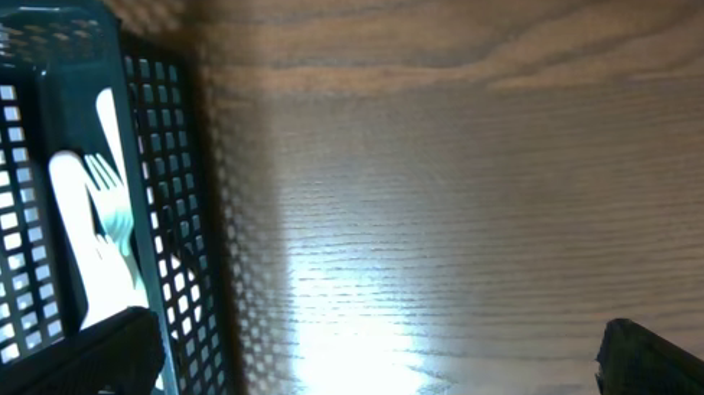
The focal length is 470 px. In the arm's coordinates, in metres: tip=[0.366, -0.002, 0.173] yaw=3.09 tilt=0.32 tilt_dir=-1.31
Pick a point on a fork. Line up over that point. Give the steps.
Fork: at (107, 188)
Going straight down, the gripper lands at: (410, 199)
Offset right in the image ≈ -0.186 m
Offset up in the image ≈ 0.004 m
Image right, in the arm's axes = (cos(yaw), sin(yaw)) = (cos(3.09), sin(3.09)) = (-0.999, 0.052)
Image up, in the arm's axes = (-sin(yaw), cos(yaw)) = (-0.052, -0.999)
Move = offset right · image right + offset up · image up = -0.186 · (-0.999, 0.052) + 0.004 · (-0.052, -0.999) = (0.186, -0.014) m
New position = tip + move = (0.366, -0.002) + (0.186, -0.014) = (0.552, -0.016) m
Distance to move = √(0.186² + (-0.014)²) = 0.187 m
Already lined up (within 0.02 m)? 0.187 ≥ 0.02, so no
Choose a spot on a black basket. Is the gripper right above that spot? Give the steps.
Black basket: at (23, 52)
Going straight down, the gripper lands at: (410, 199)
Offset right in the image ≈ -0.213 m
Offset up in the image ≈ 0.083 m
Image right, in the arm's axes = (cos(yaw), sin(yaw)) = (cos(3.09), sin(3.09)) = (-0.999, 0.052)
Image up, in the arm's axes = (-sin(yaw), cos(yaw)) = (-0.052, -0.999)
Move = offset right · image right + offset up · image up = -0.213 · (-0.999, 0.052) + 0.083 · (-0.052, -0.999) = (0.208, -0.094) m
New position = tip + move = (0.366, -0.002) + (0.208, -0.094) = (0.574, -0.096) m
Distance to move = √(0.208² + (-0.094)²) = 0.228 m
Lined up (within 0.02 m)? 0.228 ≥ 0.02, so no
